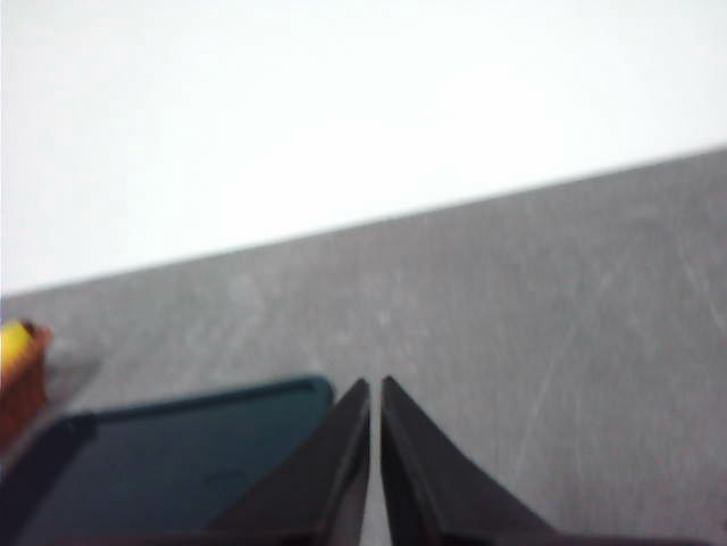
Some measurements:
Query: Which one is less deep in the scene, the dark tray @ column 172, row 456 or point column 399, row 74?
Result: The dark tray @ column 172, row 456.
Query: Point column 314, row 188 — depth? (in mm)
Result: Approx. 725 mm.
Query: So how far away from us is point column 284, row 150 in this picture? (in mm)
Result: Approx. 701 mm.
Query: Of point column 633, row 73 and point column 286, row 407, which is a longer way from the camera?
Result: Point column 633, row 73.
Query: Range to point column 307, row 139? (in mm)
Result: Approx. 693 mm.
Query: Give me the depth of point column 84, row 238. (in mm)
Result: Approx. 774 mm.
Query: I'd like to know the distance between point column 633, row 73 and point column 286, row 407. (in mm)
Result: Approx. 579 mm.
